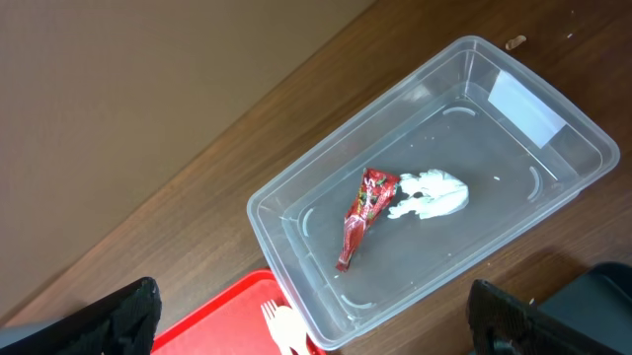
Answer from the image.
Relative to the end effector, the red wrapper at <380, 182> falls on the right.
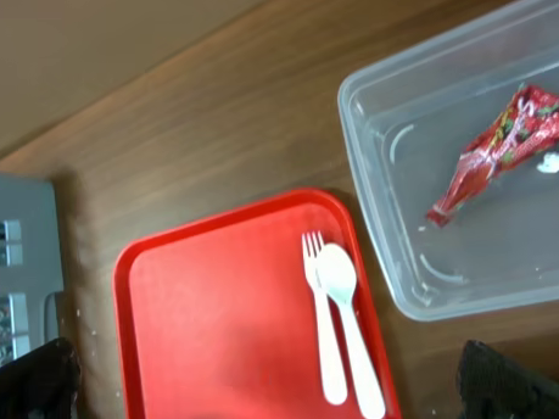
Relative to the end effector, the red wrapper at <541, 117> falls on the right.
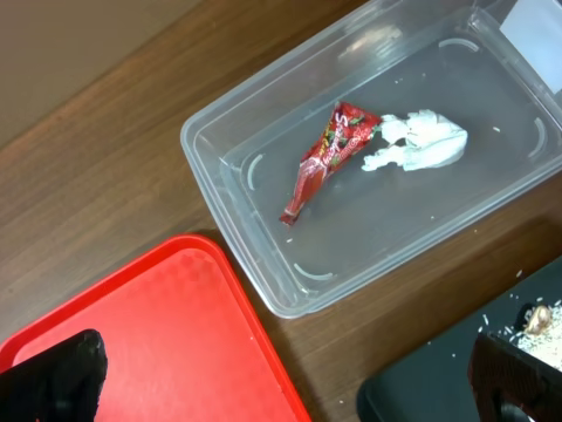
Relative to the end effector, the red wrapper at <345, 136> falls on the right.
